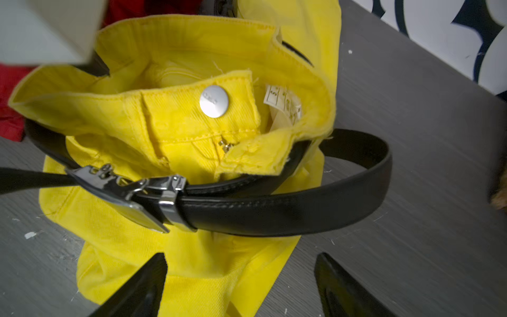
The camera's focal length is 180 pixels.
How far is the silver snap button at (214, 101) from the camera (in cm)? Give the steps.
Real size ≈ 1.9 cm
Edge pixels: (199, 101), (229, 101)
Size in the image = 229 - 199 = 30 px
Depth = focal length * real size / size in the image = 180 * 1.9 / 30 = 11.4 cm
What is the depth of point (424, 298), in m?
0.223
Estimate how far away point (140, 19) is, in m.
0.158
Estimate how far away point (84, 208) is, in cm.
16.8
